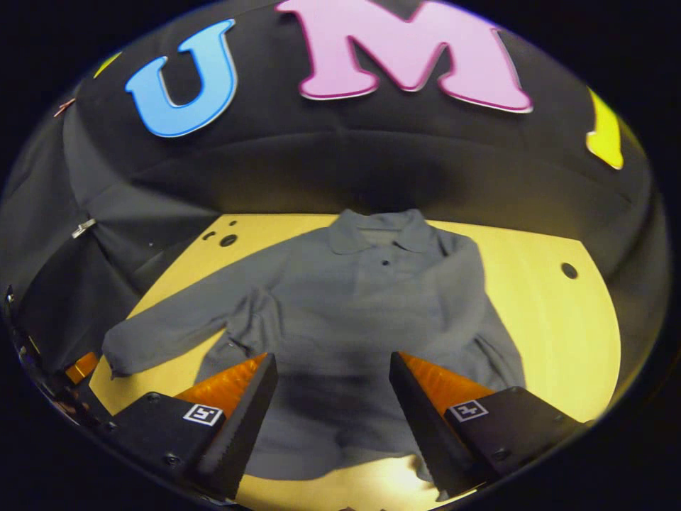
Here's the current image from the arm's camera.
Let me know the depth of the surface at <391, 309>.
I'd say 12.5 inches.
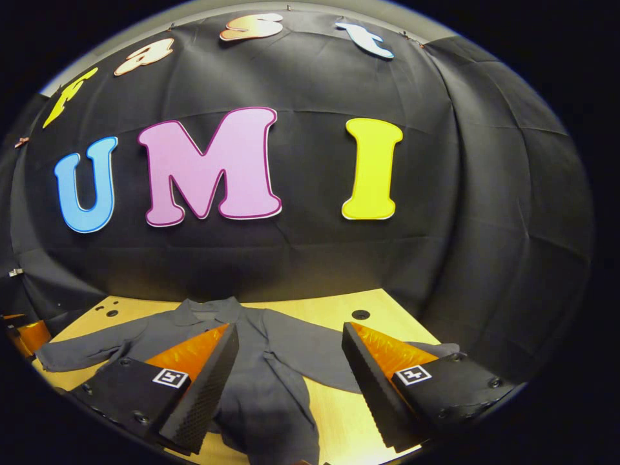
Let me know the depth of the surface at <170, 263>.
I'd say 19.8 inches.
